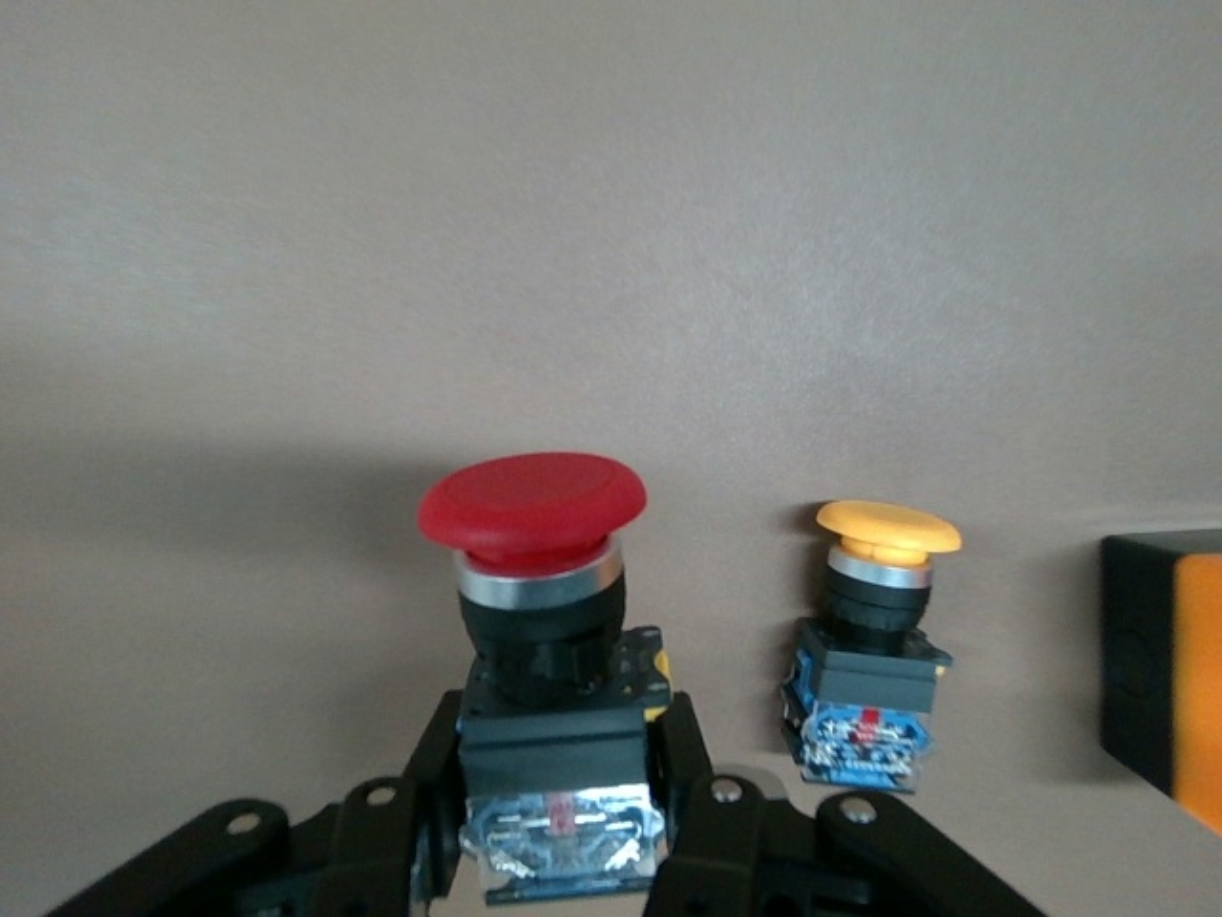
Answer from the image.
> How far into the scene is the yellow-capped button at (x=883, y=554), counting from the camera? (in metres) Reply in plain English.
It's roughly 0.193 m from the lens.
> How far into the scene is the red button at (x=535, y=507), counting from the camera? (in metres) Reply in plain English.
It's roughly 0.120 m from the lens.
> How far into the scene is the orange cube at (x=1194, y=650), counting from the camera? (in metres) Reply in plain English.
It's roughly 0.186 m from the lens.
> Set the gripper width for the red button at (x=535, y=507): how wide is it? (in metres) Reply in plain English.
Probably around 0.038 m.
